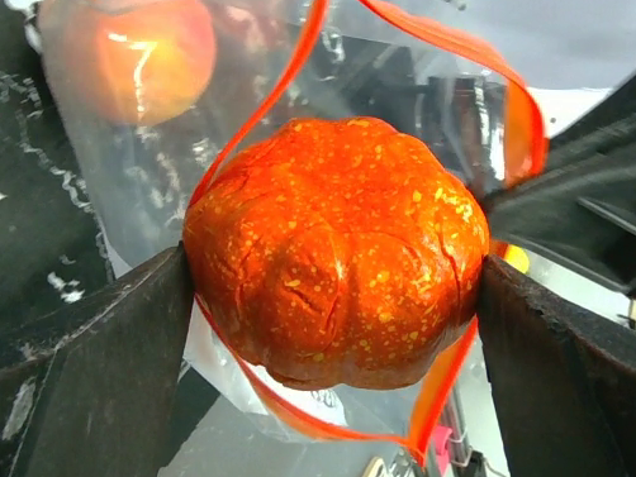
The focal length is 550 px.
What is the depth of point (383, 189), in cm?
13.3
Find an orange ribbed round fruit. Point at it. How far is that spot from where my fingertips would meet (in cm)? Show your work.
Where the fingertips would meet: at (332, 258), depth ~ 14.9 cm
Orange ribbed round fruit: at (335, 249), depth ~ 11.7 cm
Forward = object depth - fingertip depth = 11.7 - 14.9 = -3.2 cm
Right of the fingertips ~ 0.1 cm
Down from the fingertips ~ -0.6 cm
Total distance = sqrt(forward**2 + right**2 + down**2) = sqrt((-3.2)**2 + 0.1**2 + (-0.6)**2) = 3.3 cm
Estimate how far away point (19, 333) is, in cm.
8.7
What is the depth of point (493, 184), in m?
0.175
